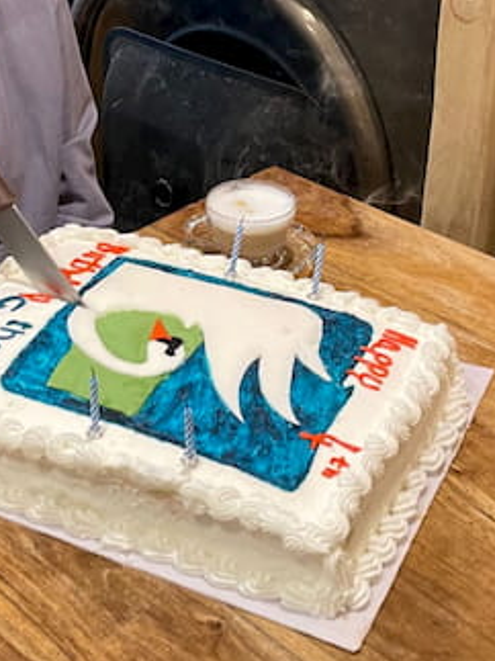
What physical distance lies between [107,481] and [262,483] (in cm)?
13

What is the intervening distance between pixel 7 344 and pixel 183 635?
0.31 metres

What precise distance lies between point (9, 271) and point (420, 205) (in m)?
0.87

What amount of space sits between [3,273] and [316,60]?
0.86m

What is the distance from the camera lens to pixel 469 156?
172cm

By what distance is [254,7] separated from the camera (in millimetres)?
1928

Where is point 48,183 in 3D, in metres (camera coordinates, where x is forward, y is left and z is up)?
(1.50, 0.25, 0.19)

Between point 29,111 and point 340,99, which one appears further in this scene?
point 340,99

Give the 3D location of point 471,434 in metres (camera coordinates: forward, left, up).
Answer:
(1.09, -0.19, -0.09)

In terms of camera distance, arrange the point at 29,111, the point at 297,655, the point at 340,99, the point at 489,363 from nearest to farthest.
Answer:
the point at 297,655 → the point at 489,363 → the point at 29,111 → the point at 340,99

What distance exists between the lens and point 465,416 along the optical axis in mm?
1098

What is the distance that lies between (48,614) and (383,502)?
0.90ft

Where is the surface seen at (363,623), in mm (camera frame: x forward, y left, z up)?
(905, -82, -208)

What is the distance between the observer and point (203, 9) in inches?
79.7

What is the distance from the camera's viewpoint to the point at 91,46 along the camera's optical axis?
7.43 feet

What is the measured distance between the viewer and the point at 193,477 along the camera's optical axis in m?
0.92

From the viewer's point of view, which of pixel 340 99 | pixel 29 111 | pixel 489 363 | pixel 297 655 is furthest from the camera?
pixel 340 99

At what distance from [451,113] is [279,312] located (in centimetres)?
73

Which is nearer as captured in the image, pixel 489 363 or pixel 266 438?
pixel 266 438

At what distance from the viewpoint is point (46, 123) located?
1485 mm

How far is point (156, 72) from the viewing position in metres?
2.15

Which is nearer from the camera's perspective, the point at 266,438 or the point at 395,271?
the point at 266,438

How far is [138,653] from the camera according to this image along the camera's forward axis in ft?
2.87
